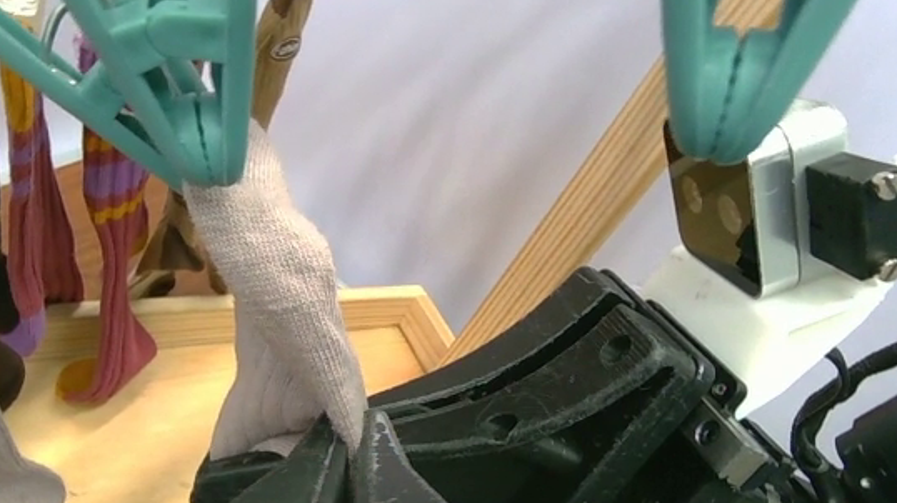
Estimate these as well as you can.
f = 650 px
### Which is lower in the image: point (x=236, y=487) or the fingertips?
Point (x=236, y=487).

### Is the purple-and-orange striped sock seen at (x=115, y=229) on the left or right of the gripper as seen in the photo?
Left.

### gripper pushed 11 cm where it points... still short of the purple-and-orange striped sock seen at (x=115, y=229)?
Yep.

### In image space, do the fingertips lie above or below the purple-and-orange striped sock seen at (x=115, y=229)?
Below.

